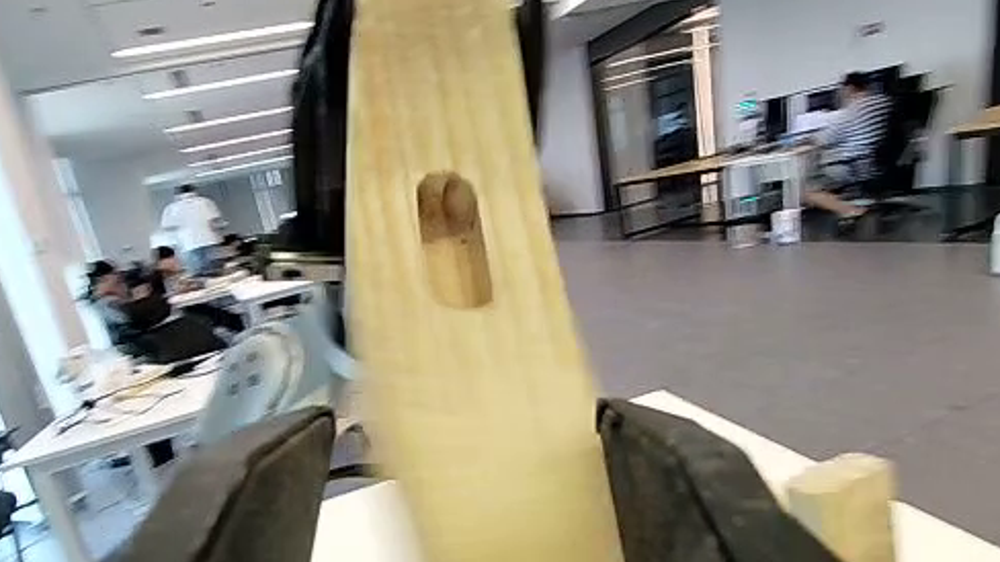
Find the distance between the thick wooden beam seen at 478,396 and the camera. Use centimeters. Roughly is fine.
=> Somewhere near 11 centimeters.
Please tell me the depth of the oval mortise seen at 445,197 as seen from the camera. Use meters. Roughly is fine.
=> Maybe 0.12 meters.
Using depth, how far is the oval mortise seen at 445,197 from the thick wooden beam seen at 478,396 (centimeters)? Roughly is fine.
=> Roughly 4 centimeters in a straight line.
